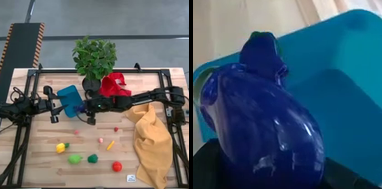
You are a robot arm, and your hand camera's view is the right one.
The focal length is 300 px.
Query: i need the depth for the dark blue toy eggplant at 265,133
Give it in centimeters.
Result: 7.6 centimeters
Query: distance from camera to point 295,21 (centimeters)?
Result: 35.8 centimeters
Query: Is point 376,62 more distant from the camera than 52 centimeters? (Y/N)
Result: N
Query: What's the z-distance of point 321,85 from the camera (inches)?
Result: 11.9 inches
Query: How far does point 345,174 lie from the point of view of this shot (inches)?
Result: 3.2 inches
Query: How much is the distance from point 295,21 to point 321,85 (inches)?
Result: 3.8 inches
